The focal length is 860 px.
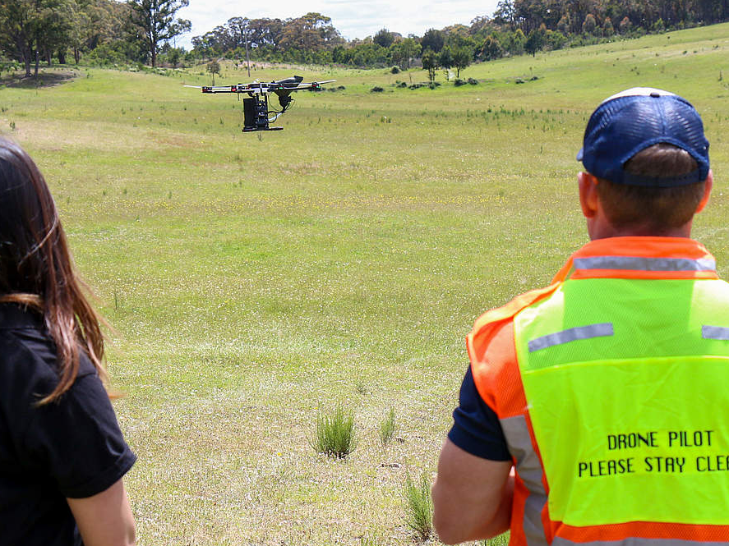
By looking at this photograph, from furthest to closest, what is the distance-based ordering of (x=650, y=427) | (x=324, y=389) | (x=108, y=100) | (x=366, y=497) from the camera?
(x=108, y=100), (x=324, y=389), (x=366, y=497), (x=650, y=427)

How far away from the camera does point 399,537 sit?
5055mm

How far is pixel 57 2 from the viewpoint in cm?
6157

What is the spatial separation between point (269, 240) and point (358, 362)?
27.0 feet

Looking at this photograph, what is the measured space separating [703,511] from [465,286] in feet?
41.9

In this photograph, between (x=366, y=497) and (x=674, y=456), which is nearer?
(x=674, y=456)

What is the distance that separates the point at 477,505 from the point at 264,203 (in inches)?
820

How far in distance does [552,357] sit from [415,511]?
11.7 feet

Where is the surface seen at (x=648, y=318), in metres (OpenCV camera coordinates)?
(0.57, 0.09, 1.76)

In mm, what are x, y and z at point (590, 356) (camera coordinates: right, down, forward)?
(448, 167, 1737)

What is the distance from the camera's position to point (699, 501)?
175cm

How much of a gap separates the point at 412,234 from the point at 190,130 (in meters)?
18.0

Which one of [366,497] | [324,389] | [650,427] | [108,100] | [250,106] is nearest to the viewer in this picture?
[650,427]

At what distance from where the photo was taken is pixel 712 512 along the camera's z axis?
1.76 m

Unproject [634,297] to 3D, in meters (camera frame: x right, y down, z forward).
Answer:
(0.55, 0.05, 1.78)

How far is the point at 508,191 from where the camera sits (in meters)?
24.6

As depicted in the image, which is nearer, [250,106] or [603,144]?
[603,144]

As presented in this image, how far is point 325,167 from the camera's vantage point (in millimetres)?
27990

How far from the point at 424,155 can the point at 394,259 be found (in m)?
14.7

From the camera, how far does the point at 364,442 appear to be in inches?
281

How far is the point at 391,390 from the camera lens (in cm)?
902

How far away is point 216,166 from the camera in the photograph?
27327 mm

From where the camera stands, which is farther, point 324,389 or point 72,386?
point 324,389
